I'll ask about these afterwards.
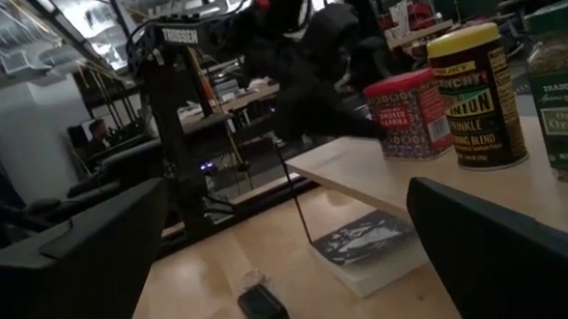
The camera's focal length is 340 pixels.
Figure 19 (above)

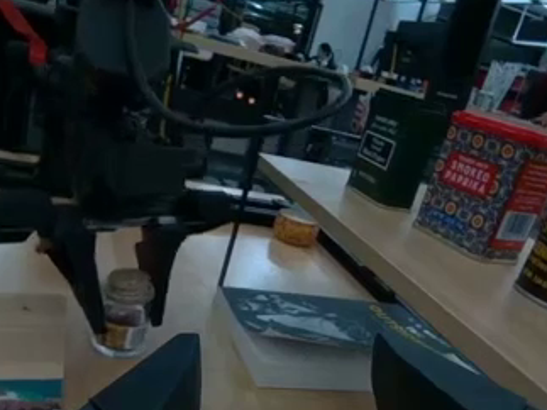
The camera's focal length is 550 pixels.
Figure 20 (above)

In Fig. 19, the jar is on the right.
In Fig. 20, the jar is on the left.
